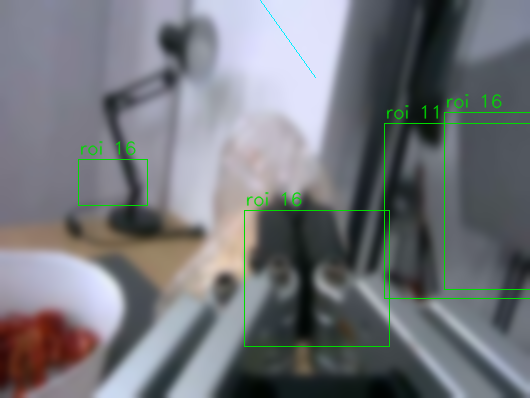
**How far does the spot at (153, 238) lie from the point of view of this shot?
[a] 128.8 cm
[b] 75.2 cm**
[b] 75.2 cm

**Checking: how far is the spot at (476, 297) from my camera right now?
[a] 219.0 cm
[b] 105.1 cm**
[a] 219.0 cm

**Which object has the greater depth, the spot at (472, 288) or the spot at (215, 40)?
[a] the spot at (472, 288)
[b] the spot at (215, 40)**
[a] the spot at (472, 288)

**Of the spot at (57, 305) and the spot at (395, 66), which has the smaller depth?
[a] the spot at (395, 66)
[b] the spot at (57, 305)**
[b] the spot at (57, 305)

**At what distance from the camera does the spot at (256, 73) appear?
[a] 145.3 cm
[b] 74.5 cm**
[b] 74.5 cm

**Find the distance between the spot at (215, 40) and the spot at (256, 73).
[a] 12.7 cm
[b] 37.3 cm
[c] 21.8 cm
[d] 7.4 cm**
[a] 12.7 cm

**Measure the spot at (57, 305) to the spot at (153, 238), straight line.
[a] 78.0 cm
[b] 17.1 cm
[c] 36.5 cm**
[c] 36.5 cm

